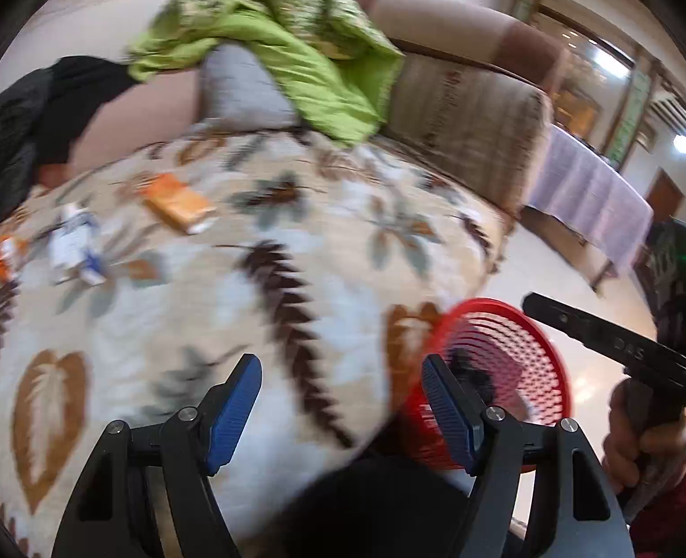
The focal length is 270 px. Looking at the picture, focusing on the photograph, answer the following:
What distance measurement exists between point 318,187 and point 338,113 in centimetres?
33.5

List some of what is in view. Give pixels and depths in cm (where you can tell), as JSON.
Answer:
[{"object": "leaf-patterned blanket", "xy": [264, 310], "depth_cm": 23.6}, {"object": "green quilt", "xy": [277, 47]}, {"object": "orange packet", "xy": [179, 203], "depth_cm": 28.6}, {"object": "grey cushion", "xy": [241, 92], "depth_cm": 49.2}, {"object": "small orange scrap", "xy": [3, 261]}]

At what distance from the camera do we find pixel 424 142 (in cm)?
62.9

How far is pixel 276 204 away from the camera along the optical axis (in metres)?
0.36

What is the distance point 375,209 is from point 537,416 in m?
0.37

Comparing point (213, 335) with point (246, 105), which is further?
point (246, 105)

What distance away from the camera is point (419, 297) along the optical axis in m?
0.30

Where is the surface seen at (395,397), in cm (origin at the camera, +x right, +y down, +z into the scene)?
(4.7, 10.6, 22.6)

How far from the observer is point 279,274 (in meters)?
0.27

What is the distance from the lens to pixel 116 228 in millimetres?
265

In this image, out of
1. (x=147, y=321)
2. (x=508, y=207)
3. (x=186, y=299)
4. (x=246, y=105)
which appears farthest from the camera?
(x=508, y=207)

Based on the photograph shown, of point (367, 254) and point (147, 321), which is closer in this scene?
point (147, 321)

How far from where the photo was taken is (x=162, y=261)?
25.2 cm

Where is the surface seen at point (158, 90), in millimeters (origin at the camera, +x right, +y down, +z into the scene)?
(-454, -470, 440)

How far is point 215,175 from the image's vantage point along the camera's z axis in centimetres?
38.0

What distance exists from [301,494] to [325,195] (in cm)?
37.7

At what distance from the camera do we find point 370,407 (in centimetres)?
21.1

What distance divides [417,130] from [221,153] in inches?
19.30
